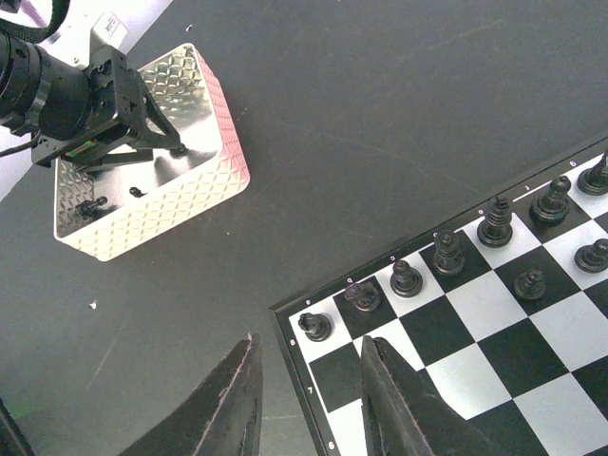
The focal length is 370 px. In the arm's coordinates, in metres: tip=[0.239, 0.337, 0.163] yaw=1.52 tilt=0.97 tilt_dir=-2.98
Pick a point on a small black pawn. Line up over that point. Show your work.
Small black pawn: at (549, 208)
Where the gripper would land: (387, 397)
Gap right in the image ~ 0.107 m
Gap up in the image ~ 0.097 m
Image right, in the arm's axes = (cos(yaw), sin(yaw)) = (cos(1.52), sin(1.52)) = (0.051, 0.999)
Image up, in the arm's axes = (-sin(yaw), cos(yaw)) = (-0.999, 0.051)
Move = gap right * image right + gap up * image up = 0.107 * (0.051, 0.999) + 0.097 * (-0.999, 0.051) = (-0.091, 0.112) m
Goal = tip + move = (0.239, 0.337) + (-0.091, 0.112) = (0.148, 0.449) m
Distance to move = sqrt((-0.091)**2 + 0.112**2) = 0.144 m
Already lined up (within 0.02 m)? 0.144 >= 0.02, so no
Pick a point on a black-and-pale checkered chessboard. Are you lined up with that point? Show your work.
Black-and-pale checkered chessboard: at (520, 366)
Where the gripper would land: (387, 397)
Gap right in the image ~ 0.072 m
Gap up in the image ~ 0.013 m
Image right, in the arm's axes = (cos(yaw), sin(yaw)) = (cos(1.52), sin(1.52)) = (0.051, 0.999)
Image up, in the arm's axes = (-sin(yaw), cos(yaw)) = (-0.999, 0.051)
Move = gap right * image right + gap up * image up = 0.072 * (0.051, 0.999) + 0.013 * (-0.999, 0.051) = (-0.009, 0.073) m
Goal = tip + move = (0.239, 0.337) + (-0.009, 0.073) = (0.230, 0.410) m
Distance to move = sqrt((-0.009)**2 + 0.073**2) = 0.074 m
Lined up (within 0.02 m)? 0.074 >= 0.02, so no
